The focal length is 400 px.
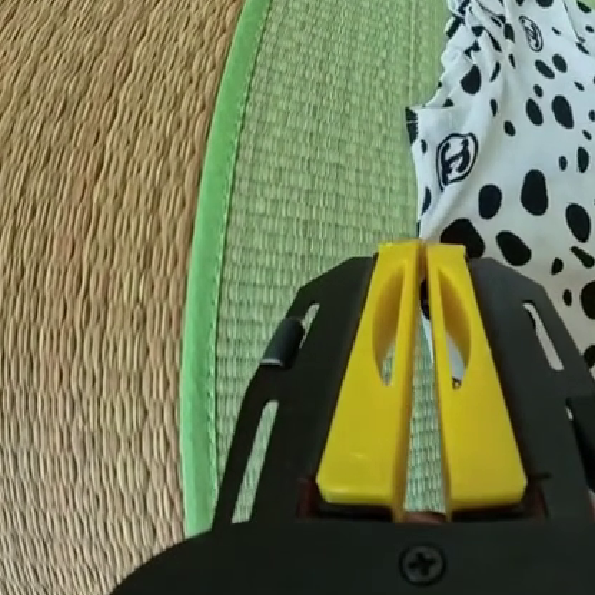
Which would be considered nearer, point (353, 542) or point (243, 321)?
point (353, 542)

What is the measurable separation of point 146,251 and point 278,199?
0.284ft

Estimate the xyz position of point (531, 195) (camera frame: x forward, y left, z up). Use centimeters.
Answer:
(31.5, -21.1, 9.4)

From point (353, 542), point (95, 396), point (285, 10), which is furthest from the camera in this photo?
point (285, 10)

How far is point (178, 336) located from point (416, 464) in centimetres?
17.2

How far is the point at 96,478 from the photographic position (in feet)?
0.685

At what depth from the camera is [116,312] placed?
22.5cm

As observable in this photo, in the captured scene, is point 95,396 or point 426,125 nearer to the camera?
point 95,396

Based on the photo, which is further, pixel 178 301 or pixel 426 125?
pixel 426 125

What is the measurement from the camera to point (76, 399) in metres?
0.213

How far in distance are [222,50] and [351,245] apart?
0.168 metres

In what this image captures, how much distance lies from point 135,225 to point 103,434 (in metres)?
0.118

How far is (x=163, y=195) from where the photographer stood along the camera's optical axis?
239mm

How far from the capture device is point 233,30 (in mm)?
261

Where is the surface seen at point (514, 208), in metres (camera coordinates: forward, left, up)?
(0.307, -0.186, 0.078)

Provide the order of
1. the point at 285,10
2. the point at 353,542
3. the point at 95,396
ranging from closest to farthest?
the point at 353,542, the point at 95,396, the point at 285,10

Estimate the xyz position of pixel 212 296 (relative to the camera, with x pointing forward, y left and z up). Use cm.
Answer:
(23.7, 5.0, 0.0)

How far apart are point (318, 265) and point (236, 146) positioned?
93mm

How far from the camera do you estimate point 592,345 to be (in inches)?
12.23

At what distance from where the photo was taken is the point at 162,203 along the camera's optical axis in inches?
9.39

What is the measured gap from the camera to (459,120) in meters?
0.285

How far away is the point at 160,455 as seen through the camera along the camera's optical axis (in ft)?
0.722

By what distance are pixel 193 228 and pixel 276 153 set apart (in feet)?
0.238
